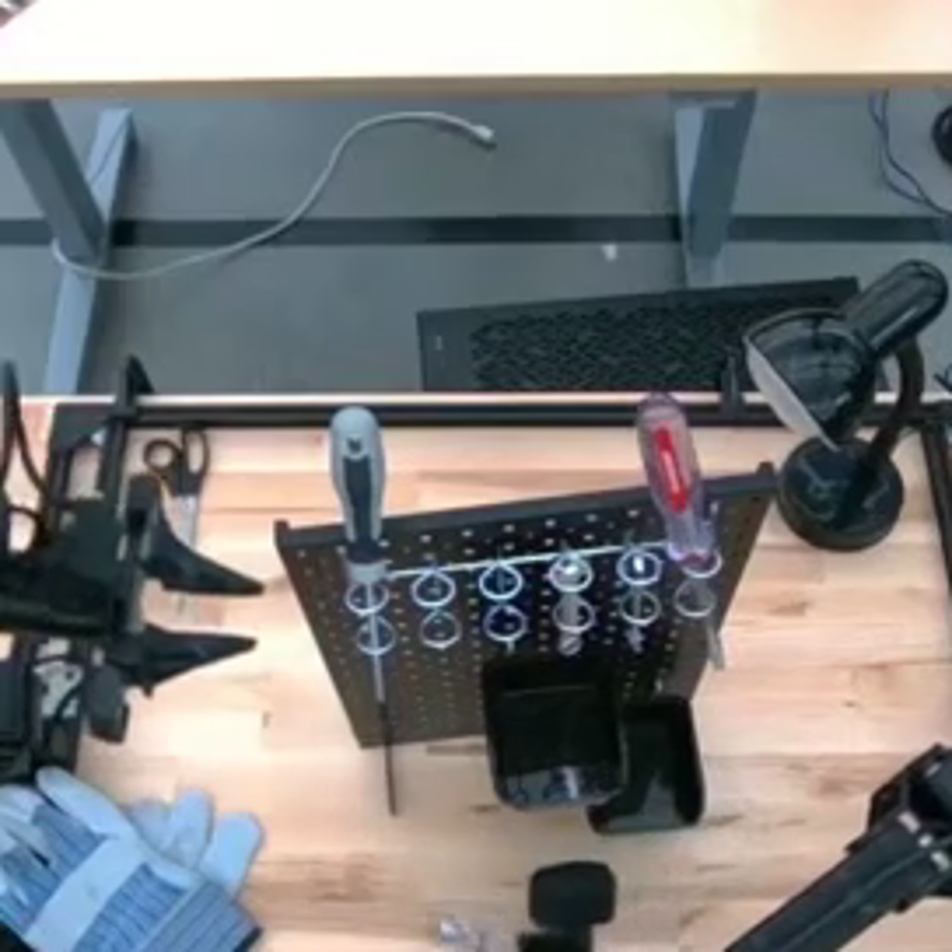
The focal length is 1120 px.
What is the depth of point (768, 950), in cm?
65.5
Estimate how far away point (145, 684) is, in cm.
72.3
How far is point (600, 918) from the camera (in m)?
0.812
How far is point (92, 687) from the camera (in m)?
0.683
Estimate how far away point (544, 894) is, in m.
0.800
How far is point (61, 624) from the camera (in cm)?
71.8
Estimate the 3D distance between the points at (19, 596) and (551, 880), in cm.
40.9
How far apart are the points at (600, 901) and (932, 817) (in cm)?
24.2
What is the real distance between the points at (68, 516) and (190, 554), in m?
0.086
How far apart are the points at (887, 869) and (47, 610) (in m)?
0.535
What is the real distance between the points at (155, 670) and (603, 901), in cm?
35.8
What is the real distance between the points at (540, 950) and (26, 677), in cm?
48.3
